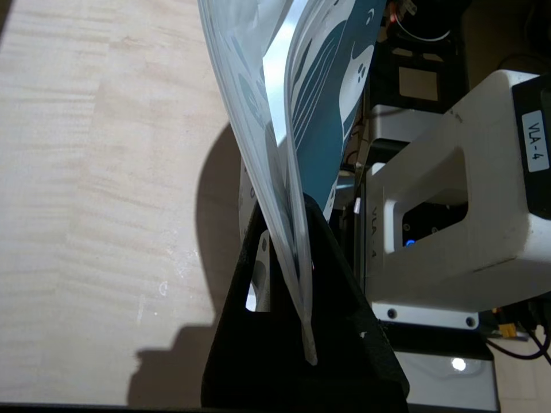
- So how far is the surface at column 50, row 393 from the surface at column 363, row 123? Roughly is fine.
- Approximately 19 inches.
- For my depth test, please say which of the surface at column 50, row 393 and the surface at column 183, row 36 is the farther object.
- The surface at column 183, row 36.
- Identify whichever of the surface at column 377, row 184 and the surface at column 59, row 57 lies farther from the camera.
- The surface at column 377, row 184.
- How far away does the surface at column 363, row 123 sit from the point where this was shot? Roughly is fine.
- Approximately 21 inches.
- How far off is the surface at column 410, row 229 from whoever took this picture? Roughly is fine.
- Approximately 20 inches.
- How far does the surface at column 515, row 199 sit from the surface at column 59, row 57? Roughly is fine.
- Approximately 14 inches.
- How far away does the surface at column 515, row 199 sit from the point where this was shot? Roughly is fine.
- Approximately 10 inches.
